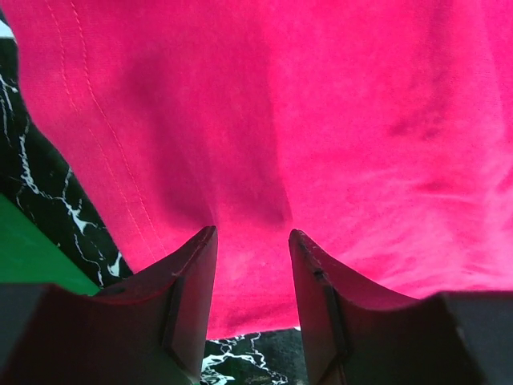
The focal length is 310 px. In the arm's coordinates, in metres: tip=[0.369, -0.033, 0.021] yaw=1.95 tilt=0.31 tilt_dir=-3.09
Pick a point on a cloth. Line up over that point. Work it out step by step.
Cloth: pixel (346, 122)
Spot straight below the gripper: (252, 228)
Gap right in the image ≈ 0.039 m
Gap up in the image ≈ 0.054 m
Image right, in the arm's axes = (cos(yaw), sin(yaw)) = (cos(1.95), sin(1.95)) = (-0.370, 0.929)
Image up, in the arm's axes = (-sin(yaw), cos(yaw)) = (-0.929, -0.370)
Move = gap right * image right + gap up * image up = 0.039 * (-0.370, 0.929) + 0.054 * (-0.929, -0.370) = (-0.065, 0.016) m
Goal = tip + move = (0.369, -0.033) + (-0.065, 0.016) = (0.304, -0.017) m
Length of the move = sqrt((-0.065)^2 + 0.016^2) = 0.067 m
Lined up before the move (within 0.02 m)? 0.067 >= 0.02, so no
